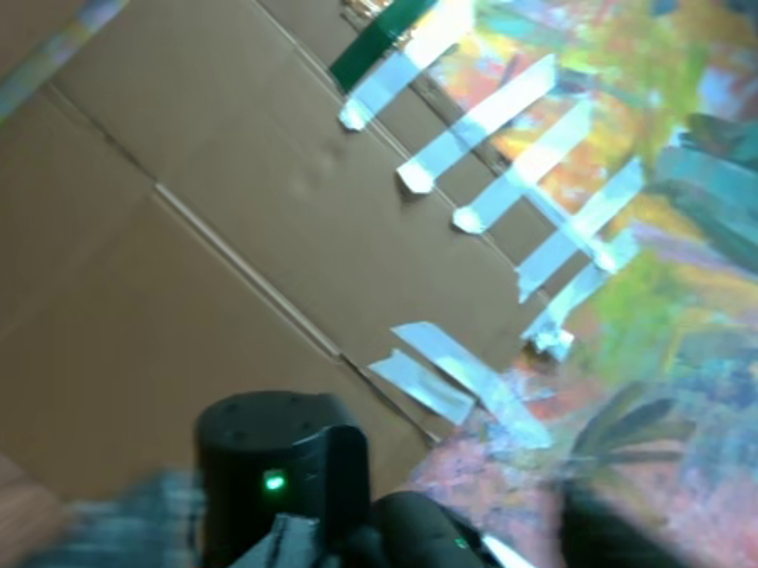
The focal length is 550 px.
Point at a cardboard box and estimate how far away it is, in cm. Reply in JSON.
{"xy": [172, 251], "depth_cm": 83.3}
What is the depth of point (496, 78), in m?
0.914
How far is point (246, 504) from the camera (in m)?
0.206
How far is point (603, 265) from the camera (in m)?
0.955
